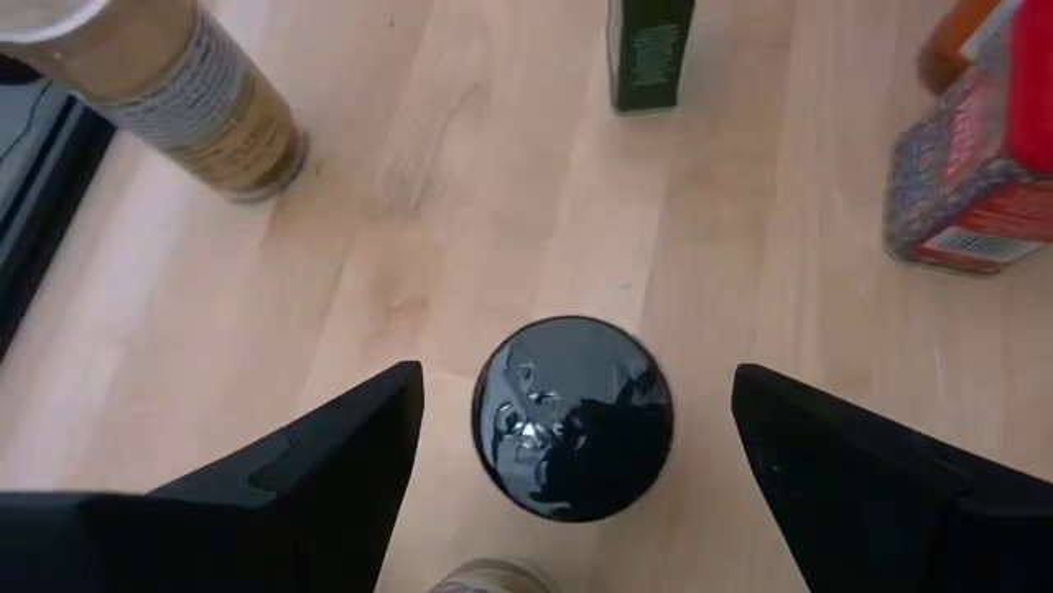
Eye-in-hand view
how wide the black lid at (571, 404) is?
4 centimetres

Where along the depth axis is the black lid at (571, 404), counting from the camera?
11 centimetres

